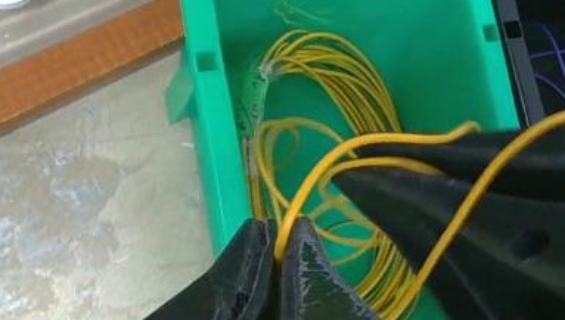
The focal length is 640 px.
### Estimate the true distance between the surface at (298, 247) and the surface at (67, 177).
Approximately 17.3 centimetres

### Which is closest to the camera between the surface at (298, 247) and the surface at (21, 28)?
The surface at (298, 247)

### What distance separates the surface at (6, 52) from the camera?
Approximately 26.5 centimetres

